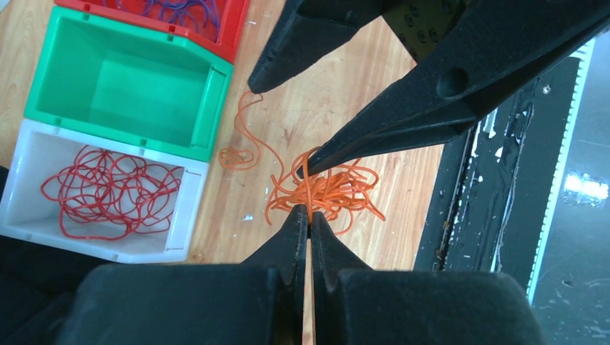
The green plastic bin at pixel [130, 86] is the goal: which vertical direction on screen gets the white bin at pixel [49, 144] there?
Up
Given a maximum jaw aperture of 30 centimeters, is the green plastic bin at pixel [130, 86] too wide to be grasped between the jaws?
No
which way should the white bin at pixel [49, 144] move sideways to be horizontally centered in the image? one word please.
Right
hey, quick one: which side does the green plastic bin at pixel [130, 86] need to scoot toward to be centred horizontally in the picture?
Right
